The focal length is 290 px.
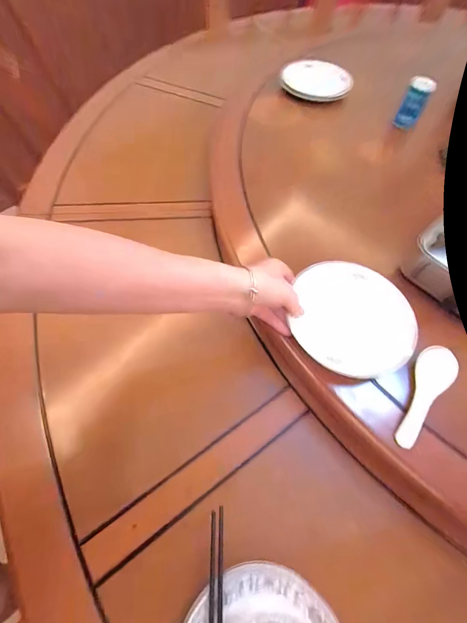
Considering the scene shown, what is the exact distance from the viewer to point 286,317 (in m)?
0.39

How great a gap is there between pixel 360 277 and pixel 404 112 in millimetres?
421

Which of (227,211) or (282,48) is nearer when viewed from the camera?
(227,211)

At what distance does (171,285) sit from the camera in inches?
11.76

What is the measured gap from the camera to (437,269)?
0.40 meters

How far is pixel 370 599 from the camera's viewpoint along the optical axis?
41.7 cm

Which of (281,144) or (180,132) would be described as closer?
(281,144)

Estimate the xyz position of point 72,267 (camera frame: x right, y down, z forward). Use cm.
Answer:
(-14.4, -3.9, 25.6)

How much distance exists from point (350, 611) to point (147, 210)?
754 millimetres

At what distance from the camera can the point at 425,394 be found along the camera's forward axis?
0.36 m

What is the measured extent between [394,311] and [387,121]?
1.601ft

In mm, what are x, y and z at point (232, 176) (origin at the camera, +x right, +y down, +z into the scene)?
(-3, -316, 672)

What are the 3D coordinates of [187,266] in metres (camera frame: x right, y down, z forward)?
(-0.048, -0.048, 0.300)

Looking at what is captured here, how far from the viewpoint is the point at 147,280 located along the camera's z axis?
0.949 feet

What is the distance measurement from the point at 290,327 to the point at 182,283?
0.17m

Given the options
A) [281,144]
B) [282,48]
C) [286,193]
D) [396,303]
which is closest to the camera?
[396,303]

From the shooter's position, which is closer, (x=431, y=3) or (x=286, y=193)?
(x=286, y=193)

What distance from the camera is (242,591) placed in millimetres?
305

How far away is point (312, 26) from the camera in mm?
1056

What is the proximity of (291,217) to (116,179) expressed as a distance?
56.2cm

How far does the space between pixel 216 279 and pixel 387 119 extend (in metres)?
0.61

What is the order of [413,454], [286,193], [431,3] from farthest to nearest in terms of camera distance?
[431,3] → [286,193] → [413,454]

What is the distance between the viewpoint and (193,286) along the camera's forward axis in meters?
0.30
